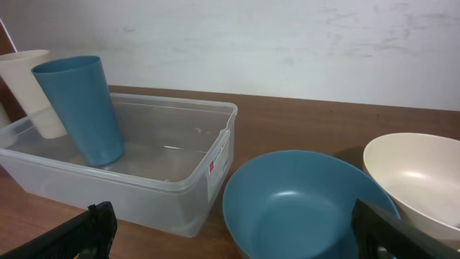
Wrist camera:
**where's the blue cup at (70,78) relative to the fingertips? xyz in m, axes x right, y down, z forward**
(-0.213, -0.103, 0.219)

